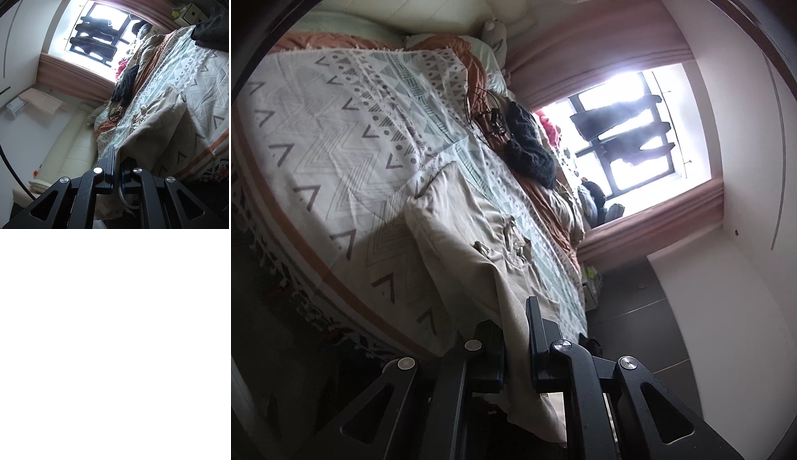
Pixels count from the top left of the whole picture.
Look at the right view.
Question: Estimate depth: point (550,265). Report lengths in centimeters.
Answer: 102.5 centimeters

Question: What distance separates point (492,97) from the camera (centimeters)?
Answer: 96.7 centimeters

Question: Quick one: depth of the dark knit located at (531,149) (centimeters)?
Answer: 114.1 centimeters

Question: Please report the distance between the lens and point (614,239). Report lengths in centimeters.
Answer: 198.6 centimeters

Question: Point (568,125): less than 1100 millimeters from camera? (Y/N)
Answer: N

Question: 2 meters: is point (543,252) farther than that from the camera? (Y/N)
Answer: N

